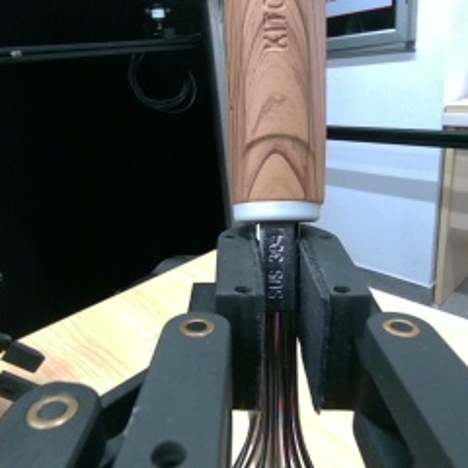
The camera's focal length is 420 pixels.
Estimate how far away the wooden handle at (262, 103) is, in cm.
9.7
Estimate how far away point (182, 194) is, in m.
1.830
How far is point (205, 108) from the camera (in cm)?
176.3
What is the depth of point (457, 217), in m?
1.435
